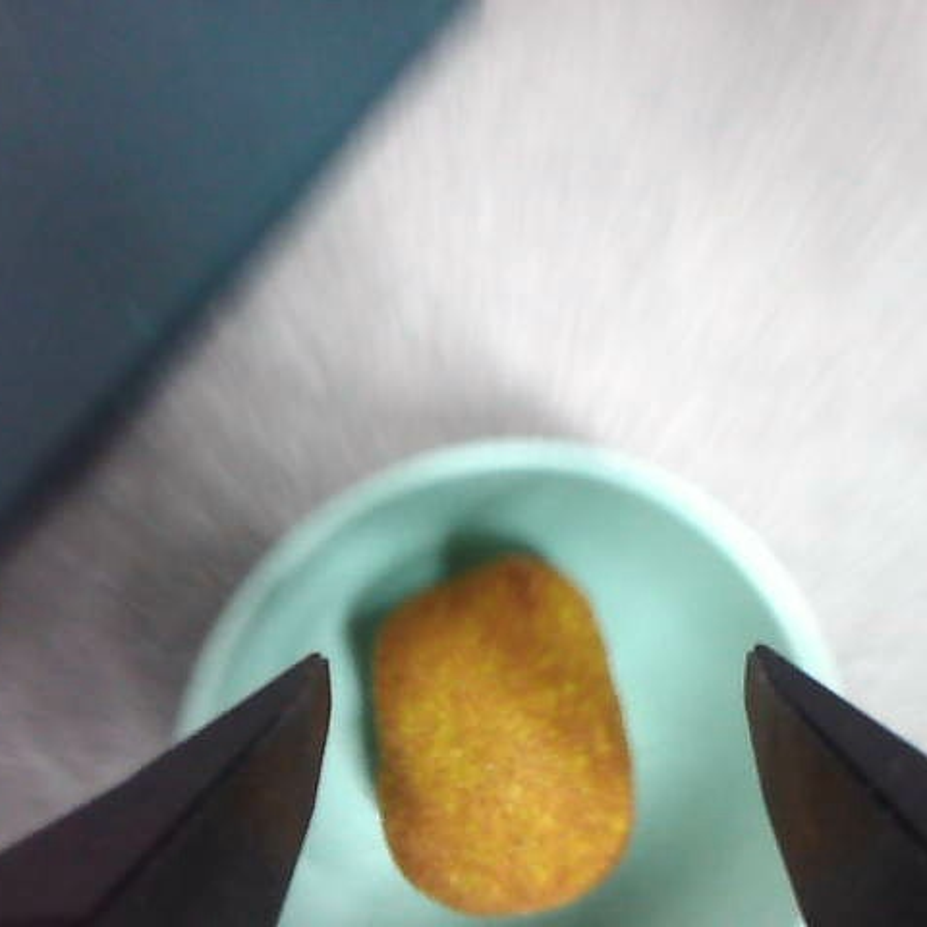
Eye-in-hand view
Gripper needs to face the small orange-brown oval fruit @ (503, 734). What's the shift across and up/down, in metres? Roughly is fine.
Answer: Left 0.01 meters, then down 0.03 meters
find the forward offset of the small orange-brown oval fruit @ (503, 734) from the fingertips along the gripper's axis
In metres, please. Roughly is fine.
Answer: Approx. 0.03 meters
